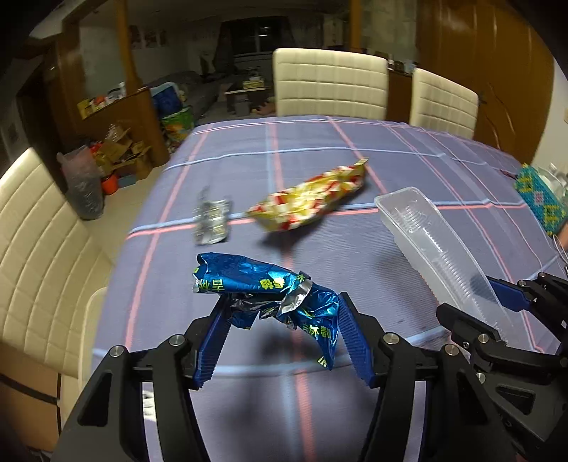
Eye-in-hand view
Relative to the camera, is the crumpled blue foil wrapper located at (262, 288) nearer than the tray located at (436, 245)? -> yep
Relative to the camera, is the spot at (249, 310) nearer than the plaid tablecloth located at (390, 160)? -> yep
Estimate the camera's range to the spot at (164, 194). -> 29.8 centimeters
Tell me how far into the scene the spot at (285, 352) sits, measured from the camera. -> 15.6 centimeters
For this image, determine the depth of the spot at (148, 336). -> 15.9 centimeters
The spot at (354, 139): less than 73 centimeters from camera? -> yep
